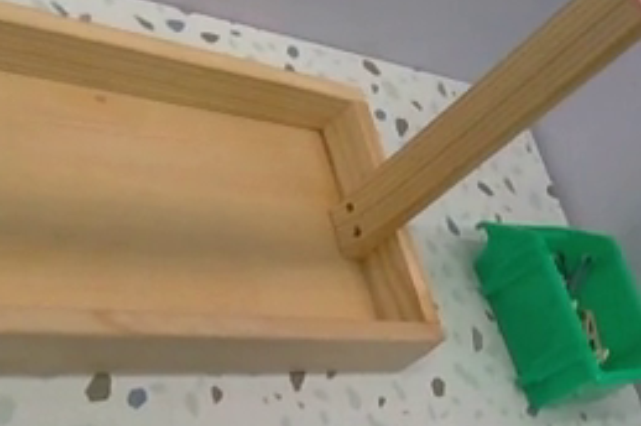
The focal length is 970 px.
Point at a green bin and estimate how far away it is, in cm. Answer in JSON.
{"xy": [570, 315], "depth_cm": 79.9}
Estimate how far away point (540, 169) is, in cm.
103.3
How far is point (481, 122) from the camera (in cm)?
66.1
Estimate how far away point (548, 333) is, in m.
0.818
